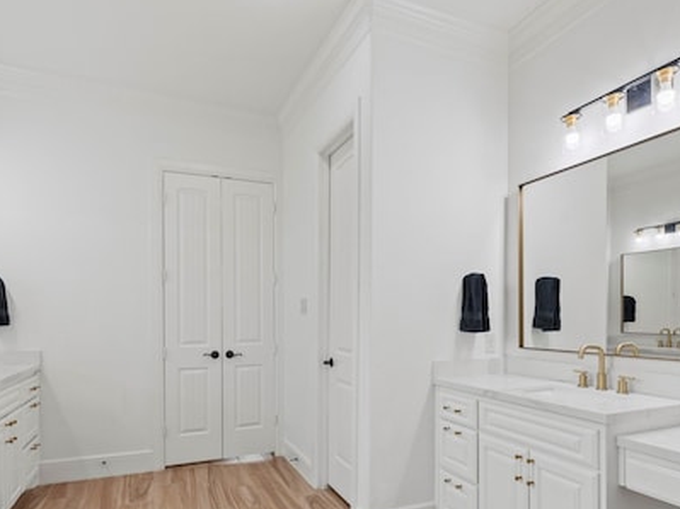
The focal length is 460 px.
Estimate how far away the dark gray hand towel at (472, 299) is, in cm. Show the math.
Opposite edges: (474, 272), (474, 333)
Actual span ≈ 35.8 cm
Span in the image = 333 − 272 = 61 px
Distance from the camera = focal length × actual span / span in the image = 460 × 35.8 / 61 = 270.0 cm
